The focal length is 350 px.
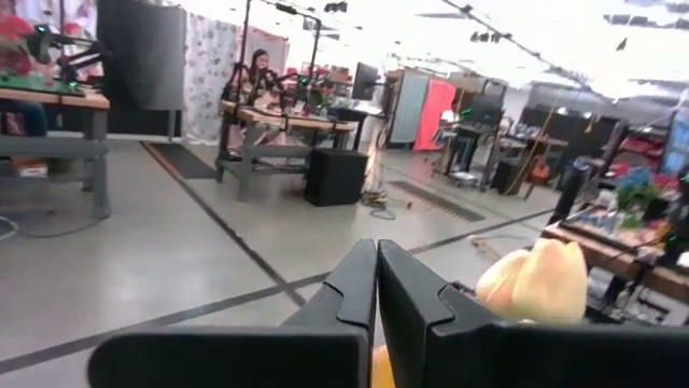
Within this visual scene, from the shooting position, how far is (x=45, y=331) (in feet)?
5.04

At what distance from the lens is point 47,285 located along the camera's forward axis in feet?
5.93

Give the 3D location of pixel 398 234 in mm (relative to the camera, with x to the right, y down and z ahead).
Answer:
(514, 370, 3450)

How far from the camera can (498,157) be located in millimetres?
5466

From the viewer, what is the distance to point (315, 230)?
10.370 ft

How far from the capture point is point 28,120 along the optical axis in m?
2.38

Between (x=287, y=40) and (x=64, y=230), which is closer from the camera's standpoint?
(x=64, y=230)

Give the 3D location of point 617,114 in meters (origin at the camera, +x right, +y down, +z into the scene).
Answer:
(3.704, -1.122, 4.721)

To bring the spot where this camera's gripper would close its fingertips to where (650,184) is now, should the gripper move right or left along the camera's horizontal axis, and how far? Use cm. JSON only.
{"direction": "right", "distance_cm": 144.7}

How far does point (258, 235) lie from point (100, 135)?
139.4cm

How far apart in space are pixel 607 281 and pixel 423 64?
14.140 feet

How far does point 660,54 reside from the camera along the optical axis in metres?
4.11

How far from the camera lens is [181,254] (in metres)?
2.33

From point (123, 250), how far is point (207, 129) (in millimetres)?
3342

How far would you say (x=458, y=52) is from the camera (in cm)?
551.8

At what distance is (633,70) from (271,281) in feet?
16.58

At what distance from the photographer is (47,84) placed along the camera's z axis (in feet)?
7.72

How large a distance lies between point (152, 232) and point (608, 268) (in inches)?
107.34

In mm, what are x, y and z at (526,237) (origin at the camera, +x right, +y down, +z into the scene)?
(2061, 466, 3970)

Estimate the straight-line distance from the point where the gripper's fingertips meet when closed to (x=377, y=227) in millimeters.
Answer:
3419

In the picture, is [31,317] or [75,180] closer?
[31,317]

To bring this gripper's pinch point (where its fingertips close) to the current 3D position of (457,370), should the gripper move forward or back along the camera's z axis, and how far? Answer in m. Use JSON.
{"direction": "back", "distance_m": 0.059}

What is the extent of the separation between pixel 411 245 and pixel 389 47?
11.237 feet

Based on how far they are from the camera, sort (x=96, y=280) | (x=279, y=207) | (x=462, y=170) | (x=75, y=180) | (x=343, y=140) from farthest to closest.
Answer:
(x=462, y=170) → (x=343, y=140) → (x=279, y=207) → (x=75, y=180) → (x=96, y=280)

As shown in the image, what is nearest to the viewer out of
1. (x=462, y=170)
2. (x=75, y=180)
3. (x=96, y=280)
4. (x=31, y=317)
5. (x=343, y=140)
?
(x=31, y=317)

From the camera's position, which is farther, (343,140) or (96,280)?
(343,140)

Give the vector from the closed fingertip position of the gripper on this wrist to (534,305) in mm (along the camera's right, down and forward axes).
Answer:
(88, 38, 72)
